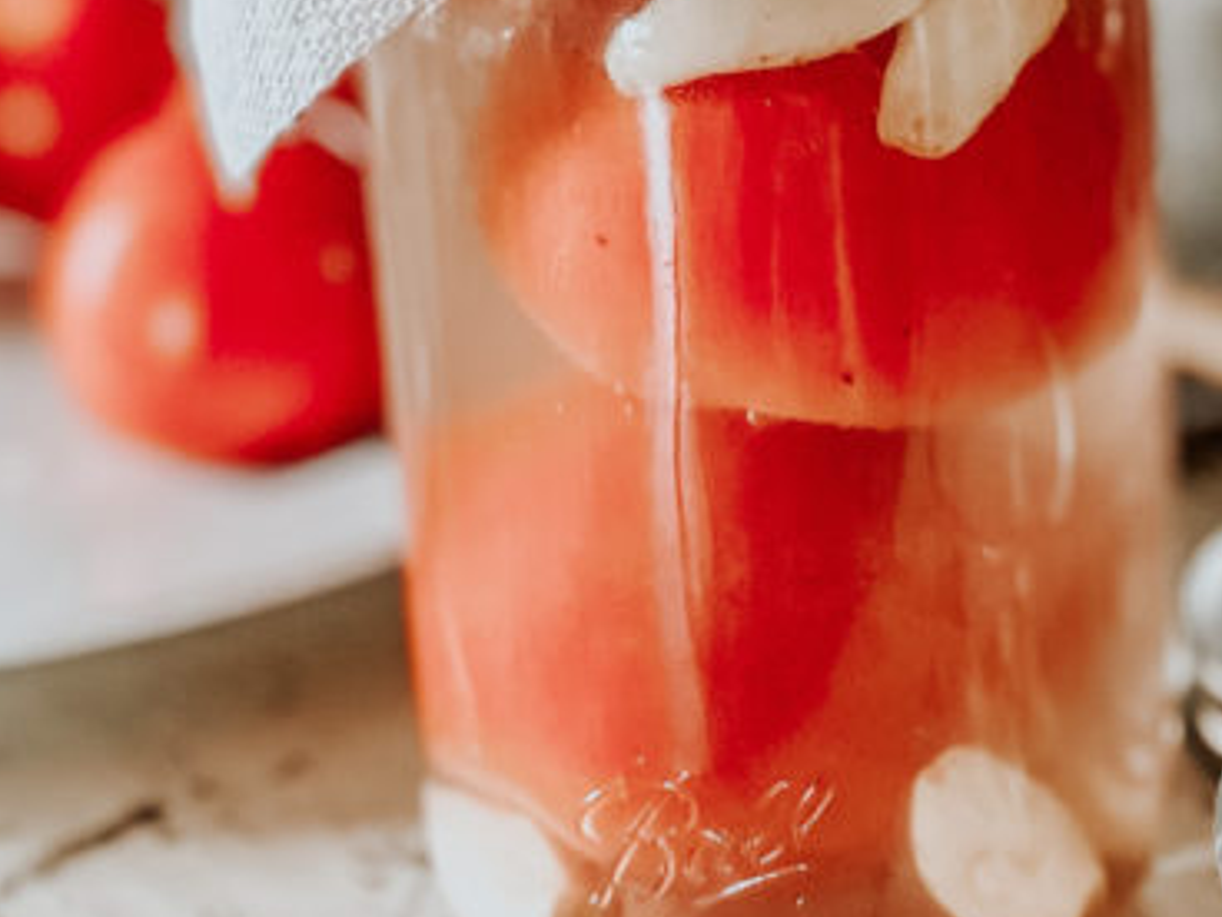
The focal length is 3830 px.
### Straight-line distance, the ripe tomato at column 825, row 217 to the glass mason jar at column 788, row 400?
21 mm

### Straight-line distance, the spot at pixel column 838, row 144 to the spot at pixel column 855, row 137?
2 mm

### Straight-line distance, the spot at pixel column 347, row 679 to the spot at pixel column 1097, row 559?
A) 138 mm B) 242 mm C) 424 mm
A

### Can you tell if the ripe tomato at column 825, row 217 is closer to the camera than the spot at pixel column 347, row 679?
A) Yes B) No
A

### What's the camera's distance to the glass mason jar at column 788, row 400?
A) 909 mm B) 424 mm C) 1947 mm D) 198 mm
B

